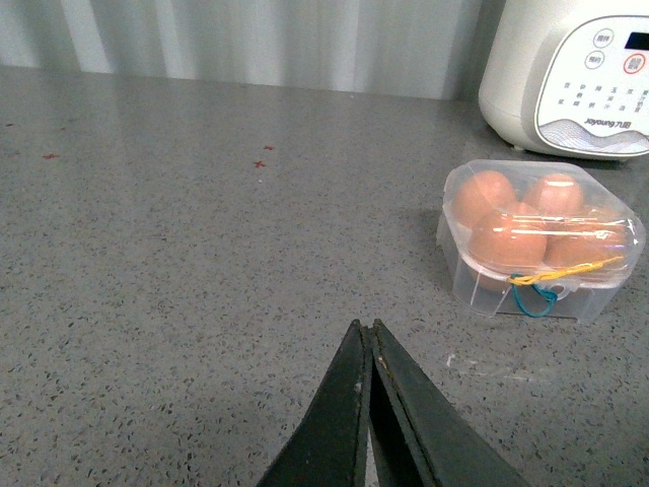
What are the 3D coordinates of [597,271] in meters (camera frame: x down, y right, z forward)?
(0.012, 0.153, 0.224)

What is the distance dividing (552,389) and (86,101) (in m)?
0.648

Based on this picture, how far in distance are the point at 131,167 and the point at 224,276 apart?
20.4 centimetres

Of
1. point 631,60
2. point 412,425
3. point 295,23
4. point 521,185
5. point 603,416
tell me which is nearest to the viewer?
point 412,425

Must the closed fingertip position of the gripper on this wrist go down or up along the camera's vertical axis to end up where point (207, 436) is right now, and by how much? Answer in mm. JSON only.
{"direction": "down", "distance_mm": 60}

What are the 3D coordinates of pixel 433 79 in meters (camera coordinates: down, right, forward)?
(-0.293, 0.189, 0.695)

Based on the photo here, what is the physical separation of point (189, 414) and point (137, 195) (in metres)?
0.229

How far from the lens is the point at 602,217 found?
0.234m

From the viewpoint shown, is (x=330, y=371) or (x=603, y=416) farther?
(x=603, y=416)

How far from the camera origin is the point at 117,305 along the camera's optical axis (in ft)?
0.775

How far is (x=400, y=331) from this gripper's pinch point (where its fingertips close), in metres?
0.139

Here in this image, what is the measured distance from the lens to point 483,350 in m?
0.226

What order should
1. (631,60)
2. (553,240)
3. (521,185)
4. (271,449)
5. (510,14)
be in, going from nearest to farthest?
(271,449)
(553,240)
(521,185)
(631,60)
(510,14)

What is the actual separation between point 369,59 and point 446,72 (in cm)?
13.4

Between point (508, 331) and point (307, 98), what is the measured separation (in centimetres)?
53.5

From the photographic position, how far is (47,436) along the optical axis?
0.171 meters

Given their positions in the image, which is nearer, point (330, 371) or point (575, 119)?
point (330, 371)

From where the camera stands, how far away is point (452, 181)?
28.4cm

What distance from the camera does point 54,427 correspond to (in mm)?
174

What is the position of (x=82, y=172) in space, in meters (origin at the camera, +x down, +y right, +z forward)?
(-0.073, -0.228, 0.380)

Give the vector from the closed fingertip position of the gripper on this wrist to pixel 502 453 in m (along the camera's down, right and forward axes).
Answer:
(0.068, 0.070, 0.075)

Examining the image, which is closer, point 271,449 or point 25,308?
point 271,449

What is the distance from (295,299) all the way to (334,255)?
2.20 inches

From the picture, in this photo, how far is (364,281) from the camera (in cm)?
26.9

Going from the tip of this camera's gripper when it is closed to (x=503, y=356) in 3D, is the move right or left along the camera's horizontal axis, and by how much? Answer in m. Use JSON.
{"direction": "right", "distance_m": 0.091}

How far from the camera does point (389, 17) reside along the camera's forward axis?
0.649m

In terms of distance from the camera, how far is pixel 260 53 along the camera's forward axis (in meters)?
0.687
